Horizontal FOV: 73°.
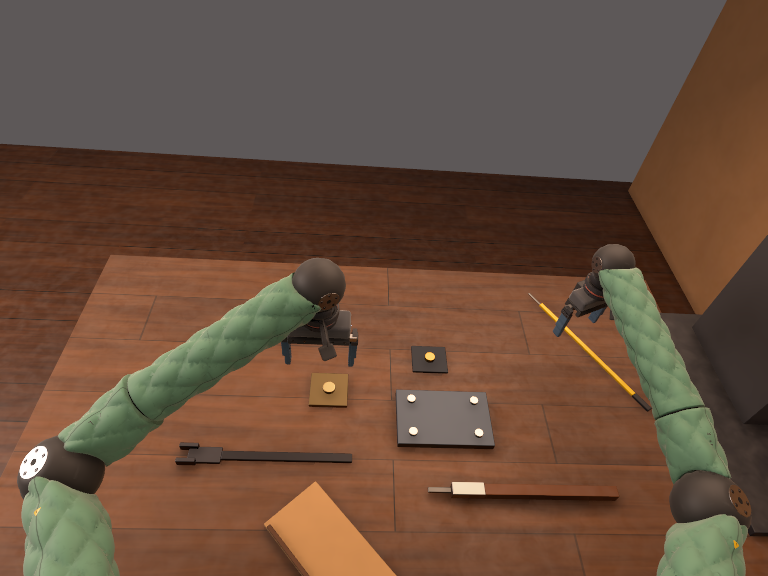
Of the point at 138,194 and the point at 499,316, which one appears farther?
the point at 138,194

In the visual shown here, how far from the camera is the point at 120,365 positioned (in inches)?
49.51

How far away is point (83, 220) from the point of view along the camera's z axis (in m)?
2.695

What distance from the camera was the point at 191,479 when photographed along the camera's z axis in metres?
1.087

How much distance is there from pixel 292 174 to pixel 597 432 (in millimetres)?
2375

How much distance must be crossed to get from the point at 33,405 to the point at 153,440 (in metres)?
1.186

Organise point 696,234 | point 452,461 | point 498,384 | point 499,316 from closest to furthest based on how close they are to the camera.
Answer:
point 452,461, point 498,384, point 499,316, point 696,234

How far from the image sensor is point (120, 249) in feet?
8.449

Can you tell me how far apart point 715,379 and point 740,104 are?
1643 millimetres

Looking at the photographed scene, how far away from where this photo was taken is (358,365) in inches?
51.72

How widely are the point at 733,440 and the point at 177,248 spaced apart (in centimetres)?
237.7

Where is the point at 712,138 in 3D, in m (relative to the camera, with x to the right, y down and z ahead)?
(1.588, -0.723, 2.530)

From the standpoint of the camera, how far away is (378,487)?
1108 mm

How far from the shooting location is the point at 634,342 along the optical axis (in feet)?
3.401

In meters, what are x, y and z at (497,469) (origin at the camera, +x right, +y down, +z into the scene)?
(0.251, 0.401, 1.157)

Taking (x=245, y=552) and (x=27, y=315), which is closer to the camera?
(x=245, y=552)

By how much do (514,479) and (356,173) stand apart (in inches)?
92.78

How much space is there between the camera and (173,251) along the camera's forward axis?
8.517 ft

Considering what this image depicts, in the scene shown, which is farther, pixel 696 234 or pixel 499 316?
pixel 696 234

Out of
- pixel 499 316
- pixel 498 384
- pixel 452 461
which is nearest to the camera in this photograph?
pixel 452 461

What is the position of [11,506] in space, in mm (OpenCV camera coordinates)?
(-728, 427, 1023)

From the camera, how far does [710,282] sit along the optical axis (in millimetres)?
2499

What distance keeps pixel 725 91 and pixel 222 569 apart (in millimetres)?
2811
